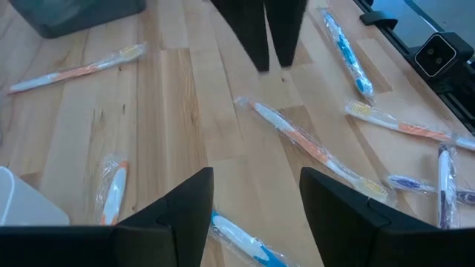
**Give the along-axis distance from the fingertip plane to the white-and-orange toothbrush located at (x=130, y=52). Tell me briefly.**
0.268 metres or so.

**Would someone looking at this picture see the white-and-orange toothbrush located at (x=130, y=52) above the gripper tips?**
Yes.

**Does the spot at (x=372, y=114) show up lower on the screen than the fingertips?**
No.

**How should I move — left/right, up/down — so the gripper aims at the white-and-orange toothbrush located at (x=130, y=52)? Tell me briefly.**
The move is 0.167 metres to the left and 0.051 metres up.

